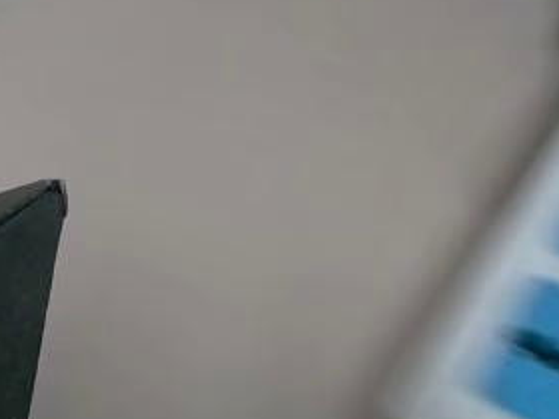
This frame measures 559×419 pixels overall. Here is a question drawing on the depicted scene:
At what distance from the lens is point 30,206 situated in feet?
0.294

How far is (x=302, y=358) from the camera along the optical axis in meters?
0.219

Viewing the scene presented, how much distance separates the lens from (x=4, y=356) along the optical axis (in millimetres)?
80

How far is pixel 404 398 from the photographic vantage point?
7.51 inches

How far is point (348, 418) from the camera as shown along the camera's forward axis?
209 mm

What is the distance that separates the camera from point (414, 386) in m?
0.192

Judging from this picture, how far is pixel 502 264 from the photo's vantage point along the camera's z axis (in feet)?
0.669
